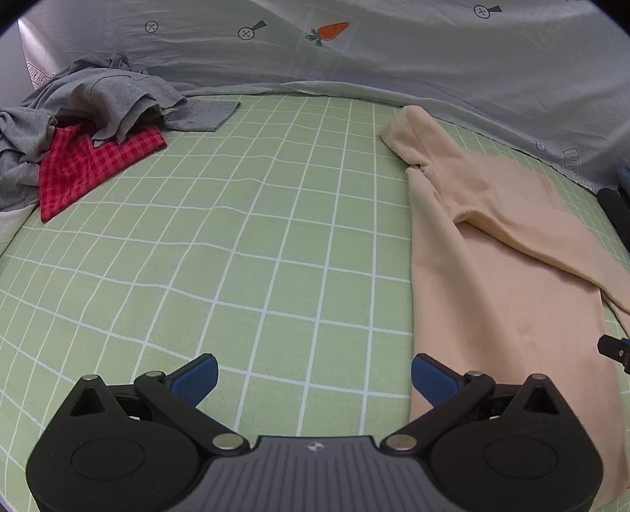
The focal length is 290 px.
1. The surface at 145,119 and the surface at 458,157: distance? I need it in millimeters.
Best guess: 420 mm.
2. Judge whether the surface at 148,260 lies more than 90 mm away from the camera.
yes
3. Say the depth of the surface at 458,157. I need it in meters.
That's 0.274 m.
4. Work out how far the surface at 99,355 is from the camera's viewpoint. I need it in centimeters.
Roughly 17.0 cm.
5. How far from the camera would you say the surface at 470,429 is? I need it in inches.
Maybe 2.3 in.
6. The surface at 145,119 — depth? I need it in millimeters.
Roughly 328 mm.
